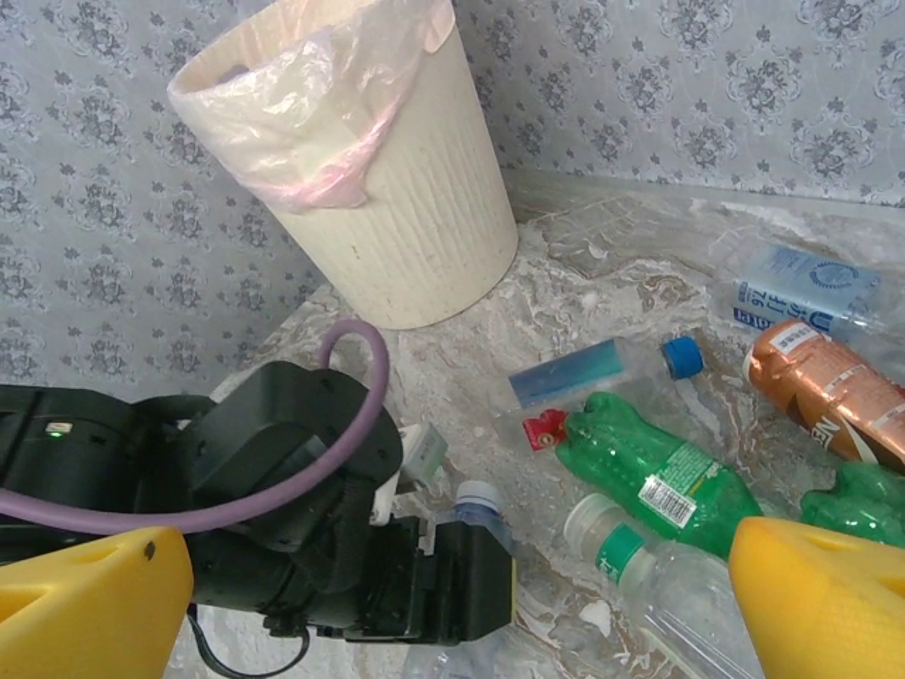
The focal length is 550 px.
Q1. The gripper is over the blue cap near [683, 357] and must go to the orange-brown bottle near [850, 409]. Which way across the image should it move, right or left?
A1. right

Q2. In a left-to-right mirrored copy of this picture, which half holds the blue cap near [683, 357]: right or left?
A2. left

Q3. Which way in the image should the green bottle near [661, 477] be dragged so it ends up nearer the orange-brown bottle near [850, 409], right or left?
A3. right

